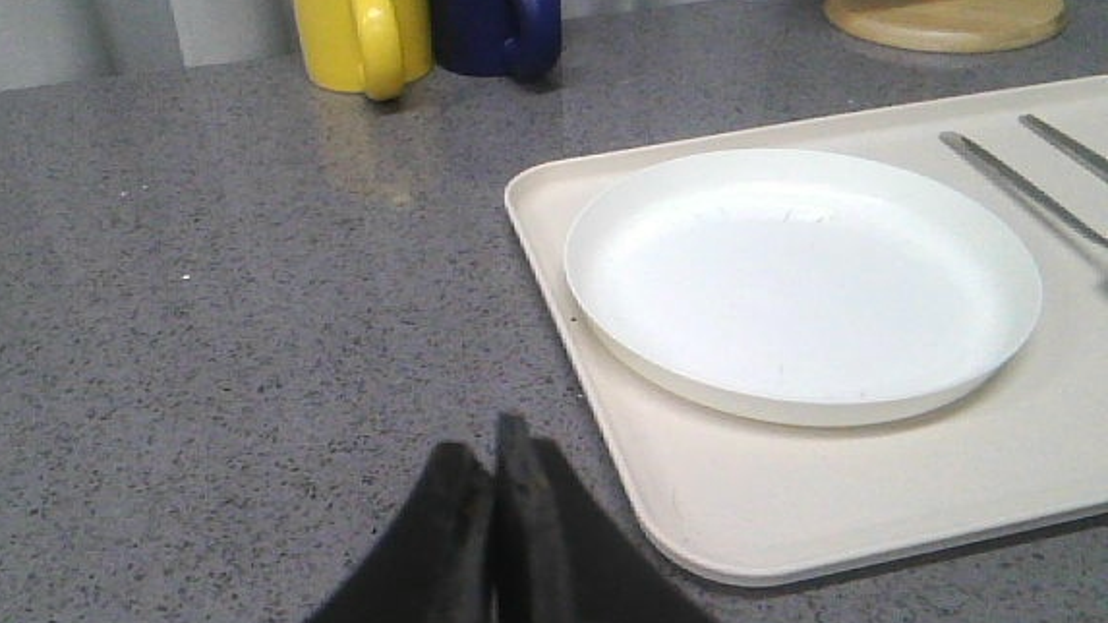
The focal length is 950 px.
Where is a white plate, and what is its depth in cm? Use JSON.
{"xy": [791, 287], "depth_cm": 40.8}
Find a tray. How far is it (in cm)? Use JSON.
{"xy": [753, 504], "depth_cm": 31.4}
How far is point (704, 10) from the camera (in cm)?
70.2
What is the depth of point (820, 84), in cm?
58.3
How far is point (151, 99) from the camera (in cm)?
63.3
